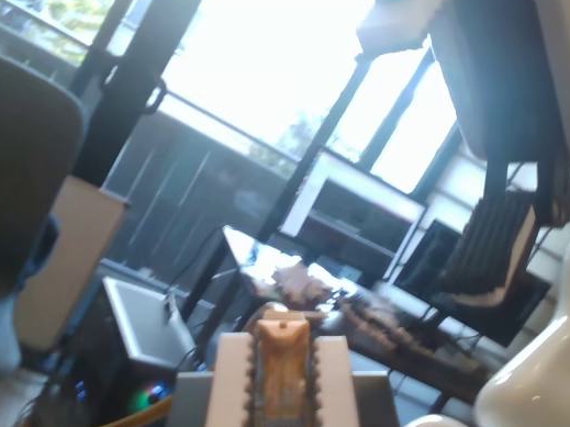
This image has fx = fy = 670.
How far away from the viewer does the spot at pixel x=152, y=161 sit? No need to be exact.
about 293 centimetres

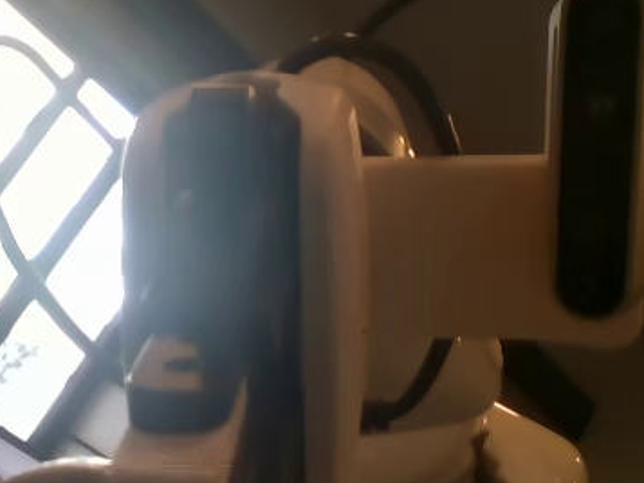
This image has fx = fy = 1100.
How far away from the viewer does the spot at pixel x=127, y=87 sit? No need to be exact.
about 255 centimetres

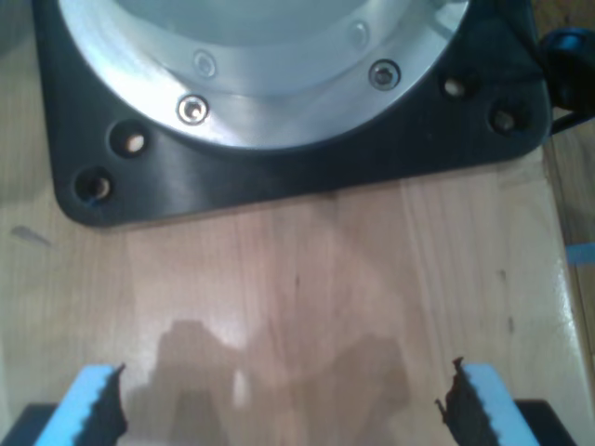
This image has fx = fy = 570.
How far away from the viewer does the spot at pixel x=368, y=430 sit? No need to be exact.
about 17 centimetres

